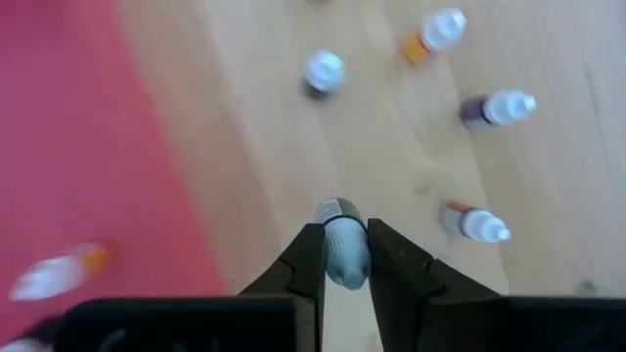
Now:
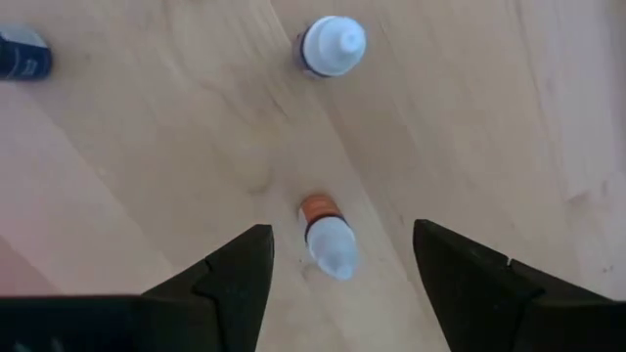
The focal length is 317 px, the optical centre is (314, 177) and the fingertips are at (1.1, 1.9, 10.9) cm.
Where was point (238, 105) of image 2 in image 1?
[422, 136]
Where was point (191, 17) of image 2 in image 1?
[412, 87]
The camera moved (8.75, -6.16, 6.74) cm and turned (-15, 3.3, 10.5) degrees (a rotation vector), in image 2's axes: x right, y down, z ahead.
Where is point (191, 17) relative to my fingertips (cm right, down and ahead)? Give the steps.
Match in image 1: (412, 87)
Lens distortion: small
Corrected for the turn = (412, 87) rotated by (15, -3.3, -10.5) degrees = (375, -27)
Parallax in x = 375 - 191 = 184 px
Pixels from centre = 375 - 314 = 61 px
Depth = (focal length * move right - pixels from centre * move ahead) / parallax = (317 * 8.75 - 61 * 6.74) / 184 = (2773.75 - 411.14) / 184 = 2362.61 / 184 = 12.8 cm
Right of the camera = (x - centre x) * depth / focal length = (191 - 314) * 12.8 / 317 = -5.0 cm
Down from the camera = (y - centre y) * depth / focal length = (17 - 177) * 12.8 / 317 = -6.5 cm
Offset = (right, down, depth) - fingertips = (-5.0, -6.5, 12.8) - (1.1, 1.9, 10.9) = (-6.1, -8.4, 1.9) cm
Would closing now pinch that exact spot? no
